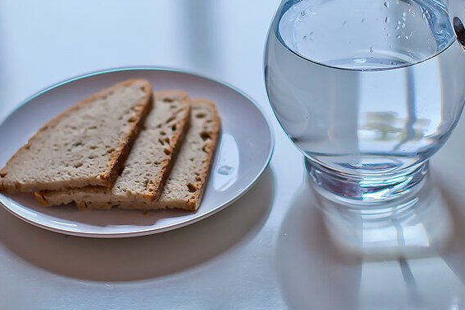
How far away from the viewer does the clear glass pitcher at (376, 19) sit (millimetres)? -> ~732 millimetres
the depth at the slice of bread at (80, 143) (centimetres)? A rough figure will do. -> ~78 centimetres
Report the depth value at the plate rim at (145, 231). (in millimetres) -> ~709 millimetres
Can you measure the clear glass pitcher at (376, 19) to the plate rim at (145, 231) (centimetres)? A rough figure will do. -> ~19 centimetres
